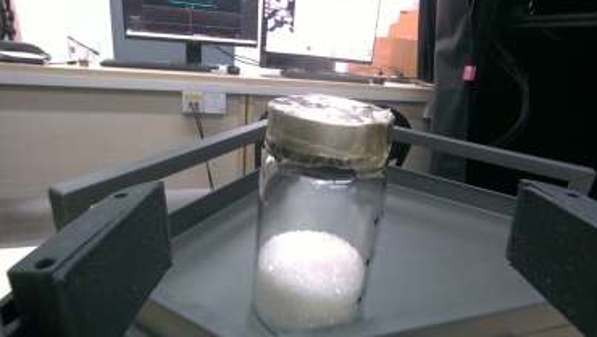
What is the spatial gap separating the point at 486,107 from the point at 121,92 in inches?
59.19

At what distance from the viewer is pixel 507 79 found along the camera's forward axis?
1413mm

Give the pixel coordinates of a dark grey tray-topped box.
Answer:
(446, 282)

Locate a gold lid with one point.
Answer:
(328, 137)

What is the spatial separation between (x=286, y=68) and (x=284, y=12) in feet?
0.944

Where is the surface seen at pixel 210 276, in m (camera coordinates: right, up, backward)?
(-0.055, -0.068, -0.221)

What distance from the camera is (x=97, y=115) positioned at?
4.508 feet

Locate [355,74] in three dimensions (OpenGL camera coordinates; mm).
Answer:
(324, 527, -1975)

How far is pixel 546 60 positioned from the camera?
131.6 centimetres

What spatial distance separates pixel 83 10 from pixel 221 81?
166.8cm

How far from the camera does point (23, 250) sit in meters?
0.451

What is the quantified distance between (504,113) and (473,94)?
14.6cm

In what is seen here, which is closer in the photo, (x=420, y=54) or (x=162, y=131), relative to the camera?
(x=162, y=131)

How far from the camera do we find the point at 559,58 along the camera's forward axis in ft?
4.195

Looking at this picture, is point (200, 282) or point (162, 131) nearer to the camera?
point (200, 282)

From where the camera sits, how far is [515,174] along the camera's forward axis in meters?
1.439

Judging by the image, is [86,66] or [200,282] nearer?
[200,282]

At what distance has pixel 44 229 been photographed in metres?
1.552

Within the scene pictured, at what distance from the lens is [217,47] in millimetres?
1820
